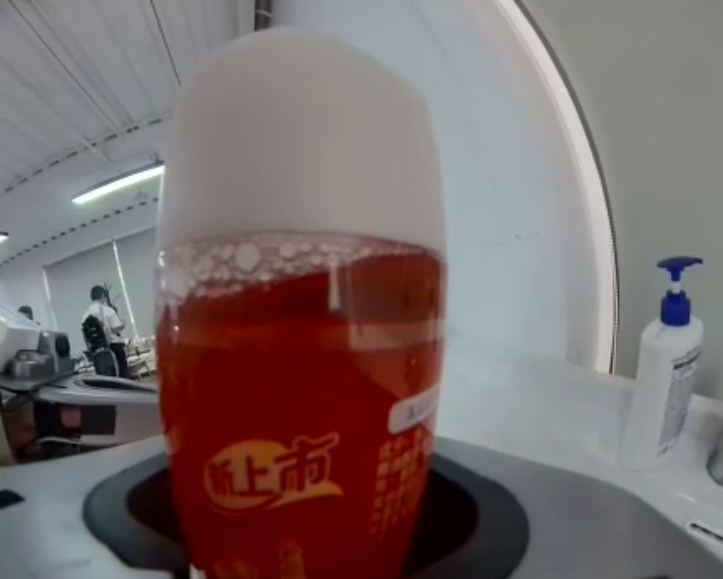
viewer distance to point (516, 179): 359 mm
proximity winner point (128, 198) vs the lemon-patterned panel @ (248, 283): no lemon-patterned panel in view
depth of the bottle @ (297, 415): 44 mm
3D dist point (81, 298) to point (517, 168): 4761 mm
